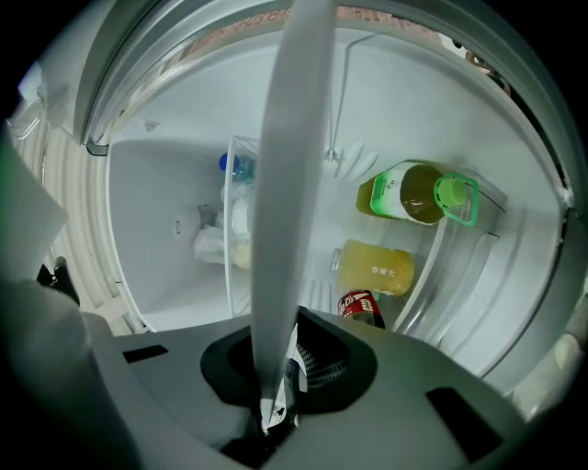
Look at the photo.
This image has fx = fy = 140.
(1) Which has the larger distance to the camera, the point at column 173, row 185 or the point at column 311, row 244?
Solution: the point at column 311, row 244
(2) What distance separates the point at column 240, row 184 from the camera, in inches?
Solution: 11.9 in
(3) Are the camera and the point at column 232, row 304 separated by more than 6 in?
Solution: yes
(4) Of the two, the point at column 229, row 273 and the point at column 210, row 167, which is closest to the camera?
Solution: the point at column 229, row 273
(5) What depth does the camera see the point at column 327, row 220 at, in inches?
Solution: 18.9 in
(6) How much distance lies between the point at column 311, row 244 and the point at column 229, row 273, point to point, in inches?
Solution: 12.3 in
